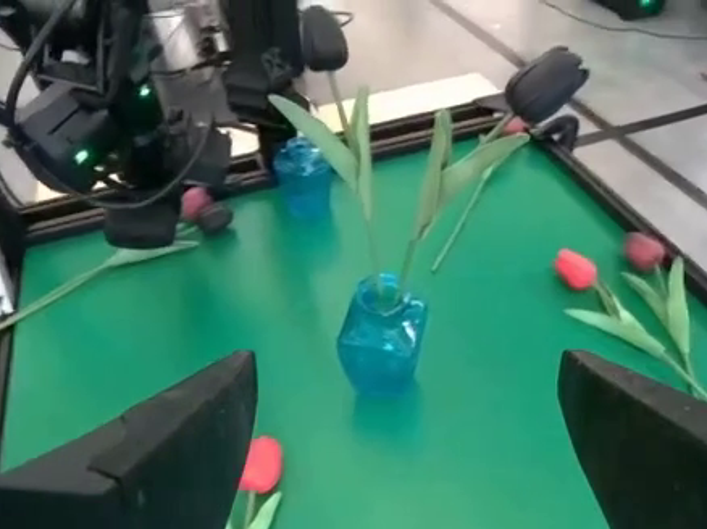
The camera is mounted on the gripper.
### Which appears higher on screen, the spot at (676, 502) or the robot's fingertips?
The robot's fingertips

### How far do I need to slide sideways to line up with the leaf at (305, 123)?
Left 48 mm

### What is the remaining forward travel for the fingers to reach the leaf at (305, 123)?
~284 mm

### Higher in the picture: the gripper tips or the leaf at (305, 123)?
The leaf at (305, 123)

